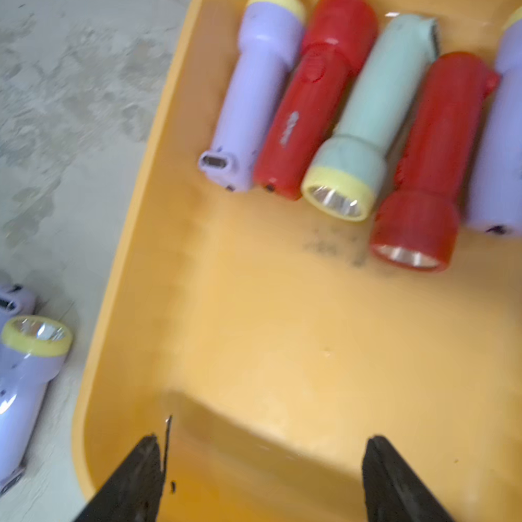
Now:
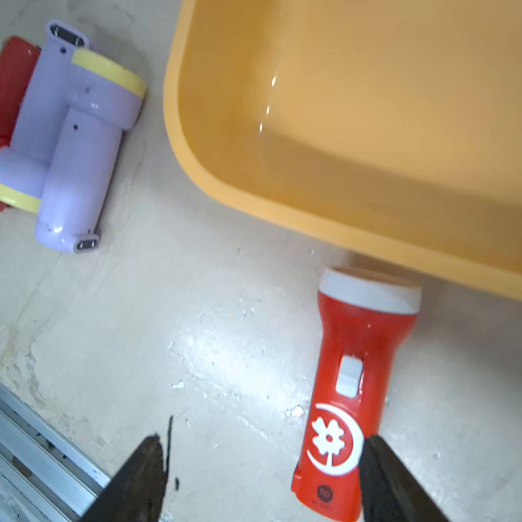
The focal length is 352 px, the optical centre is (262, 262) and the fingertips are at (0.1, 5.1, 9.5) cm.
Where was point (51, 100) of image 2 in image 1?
out of view
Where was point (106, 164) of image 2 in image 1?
[32, 410]
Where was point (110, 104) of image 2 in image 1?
[35, 372]
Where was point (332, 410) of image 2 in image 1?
out of view
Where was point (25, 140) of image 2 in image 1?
out of view
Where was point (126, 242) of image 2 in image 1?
[50, 475]
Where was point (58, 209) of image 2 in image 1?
out of view
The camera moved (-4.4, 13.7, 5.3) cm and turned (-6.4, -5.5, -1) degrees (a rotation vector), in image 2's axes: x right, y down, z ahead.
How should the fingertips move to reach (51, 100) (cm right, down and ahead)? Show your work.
Match in image 1: out of view, so can't triangulate
Estimated depth ≈ 24.5 cm
Right of the camera ≈ -14.7 cm
Down from the camera ≈ -10.5 cm
From the fingertips = (right, down, depth) − fingertips = (-14.7, -10.5, 24.5) − (0.1, 5.1, 9.5) = (-14.8, -15.6, 15.0) cm
Is that point where the fingertips would close? no
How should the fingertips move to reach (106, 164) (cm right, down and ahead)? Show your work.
Match in image 1: (32, 410)
Lens distortion: small, but non-square pixels can throw off triangulation
Estimated depth ≈ 24.7 cm
Right of the camera ≈ -10.9 cm
Down from the camera ≈ -6.4 cm
From the fingertips = (right, down, depth) − fingertips = (-10.9, -6.4, 24.7) − (0.1, 5.1, 9.5) = (-11.0, -11.5, 15.2) cm
Is that point where the fingertips would close? no
